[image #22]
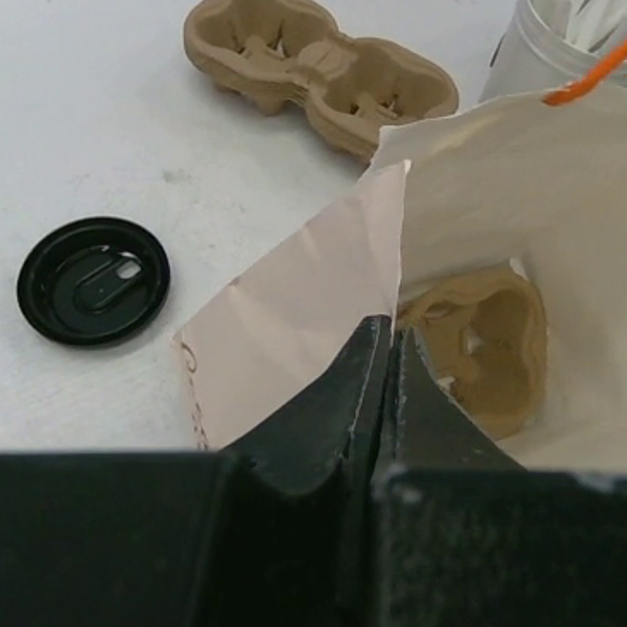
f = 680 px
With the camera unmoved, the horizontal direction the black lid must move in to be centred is right.
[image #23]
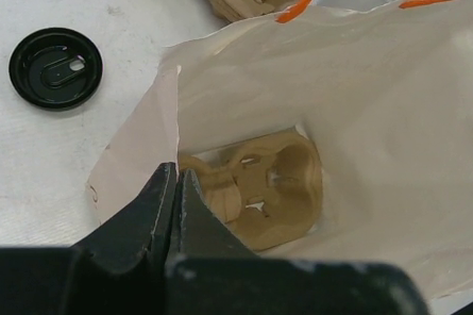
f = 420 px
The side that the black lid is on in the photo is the left.
